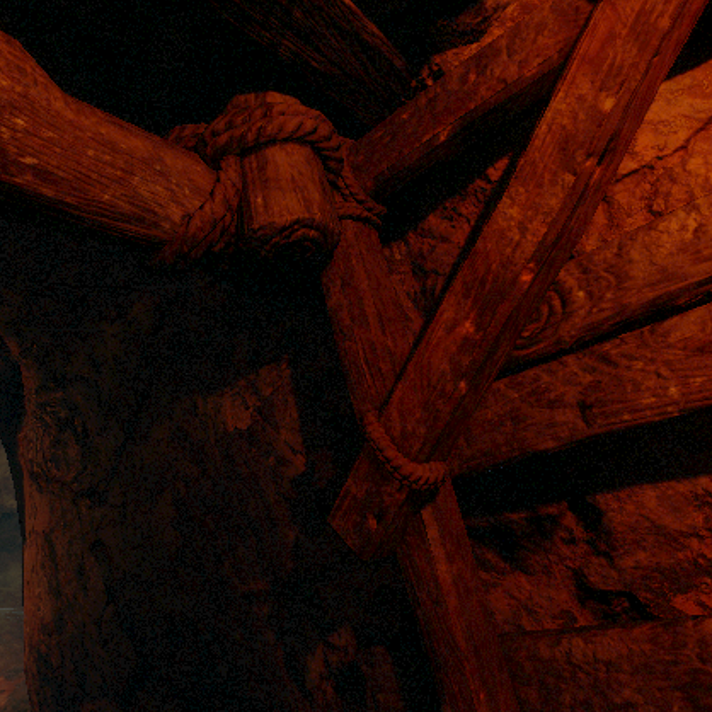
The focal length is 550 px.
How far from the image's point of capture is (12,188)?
124 cm

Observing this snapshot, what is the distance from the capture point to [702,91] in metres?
1.78

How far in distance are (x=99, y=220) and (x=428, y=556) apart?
1.33 metres

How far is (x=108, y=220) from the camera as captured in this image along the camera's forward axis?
146 cm

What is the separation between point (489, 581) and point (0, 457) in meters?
9.27

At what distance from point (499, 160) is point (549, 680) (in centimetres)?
162

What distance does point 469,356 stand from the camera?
1442mm

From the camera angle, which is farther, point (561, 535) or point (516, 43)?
point (561, 535)

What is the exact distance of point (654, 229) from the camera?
1.53 m

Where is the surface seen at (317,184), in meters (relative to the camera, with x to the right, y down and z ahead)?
(-0.13, -0.56, 1.75)

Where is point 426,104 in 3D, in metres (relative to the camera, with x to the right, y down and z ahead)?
(0.23, -0.84, 1.80)

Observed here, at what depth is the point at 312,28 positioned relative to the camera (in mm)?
1601

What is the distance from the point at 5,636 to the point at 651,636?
27.6 feet

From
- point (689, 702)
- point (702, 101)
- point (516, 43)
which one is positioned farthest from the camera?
point (702, 101)

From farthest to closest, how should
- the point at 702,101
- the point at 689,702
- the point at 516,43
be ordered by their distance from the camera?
the point at 702,101
the point at 516,43
the point at 689,702

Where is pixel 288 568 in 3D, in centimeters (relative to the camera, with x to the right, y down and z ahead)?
(-31, 95, 249)

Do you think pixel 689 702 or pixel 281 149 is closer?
pixel 689 702

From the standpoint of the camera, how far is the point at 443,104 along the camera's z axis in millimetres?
1764

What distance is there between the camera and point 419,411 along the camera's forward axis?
1504 mm

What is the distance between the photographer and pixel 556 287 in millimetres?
1673

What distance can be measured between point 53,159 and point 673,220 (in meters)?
1.62

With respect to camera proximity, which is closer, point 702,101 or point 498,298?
point 498,298

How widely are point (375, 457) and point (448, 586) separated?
1.34 feet
